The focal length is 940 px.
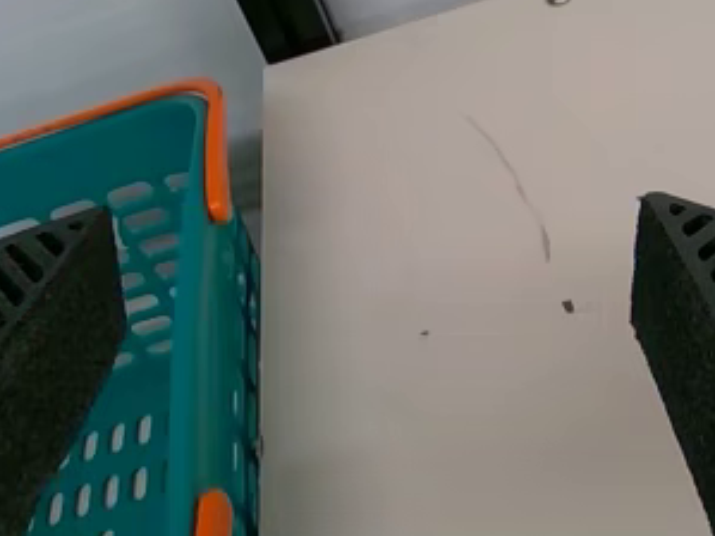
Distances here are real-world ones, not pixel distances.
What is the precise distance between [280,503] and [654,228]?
10.39 inches

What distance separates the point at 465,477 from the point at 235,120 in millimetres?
322

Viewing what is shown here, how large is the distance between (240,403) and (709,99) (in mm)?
252

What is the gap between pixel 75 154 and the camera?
1.630 ft

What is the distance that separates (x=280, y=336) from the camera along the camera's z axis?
16.30 inches

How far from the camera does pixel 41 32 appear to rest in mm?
595

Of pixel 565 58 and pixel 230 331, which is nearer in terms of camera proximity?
pixel 230 331

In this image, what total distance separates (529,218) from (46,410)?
31.7cm

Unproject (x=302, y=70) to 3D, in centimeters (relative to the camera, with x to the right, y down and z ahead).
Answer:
(-3.1, -11.6, 54.7)

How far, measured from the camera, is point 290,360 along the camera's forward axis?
1.323 feet

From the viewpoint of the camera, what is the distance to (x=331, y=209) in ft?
1.498

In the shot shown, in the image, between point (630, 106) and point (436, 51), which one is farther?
point (436, 51)

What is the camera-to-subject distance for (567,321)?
0.368m

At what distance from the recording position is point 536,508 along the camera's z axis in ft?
1.058

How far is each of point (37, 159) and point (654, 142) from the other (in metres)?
0.312

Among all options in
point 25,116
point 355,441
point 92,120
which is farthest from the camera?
point 25,116

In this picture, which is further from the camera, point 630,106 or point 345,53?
point 345,53

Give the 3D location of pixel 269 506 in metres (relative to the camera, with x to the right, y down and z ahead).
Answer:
(-0.033, 0.089, 0.360)

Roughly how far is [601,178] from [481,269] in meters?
0.070

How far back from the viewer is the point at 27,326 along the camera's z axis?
0.111m

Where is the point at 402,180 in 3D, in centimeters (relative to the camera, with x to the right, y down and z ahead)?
(2.3, -4.3, 45.4)

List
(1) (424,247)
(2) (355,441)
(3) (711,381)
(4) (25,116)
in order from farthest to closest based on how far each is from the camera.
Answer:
(4) (25,116), (1) (424,247), (2) (355,441), (3) (711,381)

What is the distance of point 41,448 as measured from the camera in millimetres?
116
